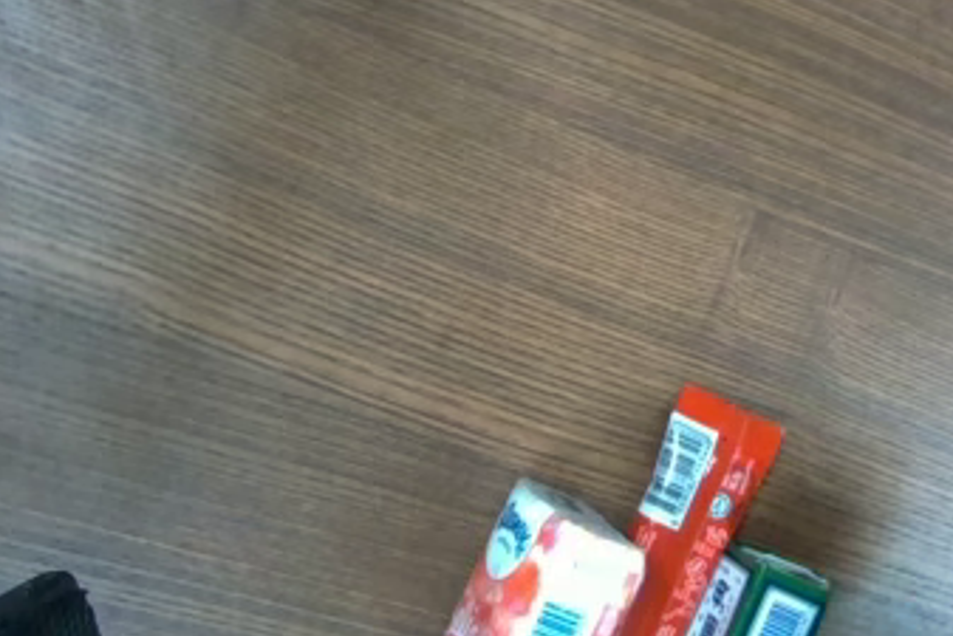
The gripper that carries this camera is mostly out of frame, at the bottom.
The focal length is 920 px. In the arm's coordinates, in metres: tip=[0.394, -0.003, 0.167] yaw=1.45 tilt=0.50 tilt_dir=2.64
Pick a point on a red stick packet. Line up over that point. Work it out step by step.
Red stick packet: pixel (719, 448)
Going straight down, the gripper lands at: (428, 415)
Offset right in the picture ≈ 0.088 m
Offset up in the picture ≈ -0.009 m
Picture right, in the arm's axes = (cos(yaw), sin(yaw)) = (cos(1.45), sin(1.45)) = (0.121, 0.993)
Picture up, in the arm's axes = (-sin(yaw), cos(yaw)) = (-0.993, 0.121)
Move = offset right × picture right + offset up × picture up = 0.088 × (0.121, 0.993) + (-0.009) × (-0.993, 0.121) = (0.020, 0.086) m
Goal = tip + move = (0.394, -0.003) + (0.020, 0.086) = (0.414, 0.083) m
Distance to move = √(0.020² + 0.086²) = 0.088 m
Already lined up (within 0.02 m)? 0.088 ≥ 0.02, so no
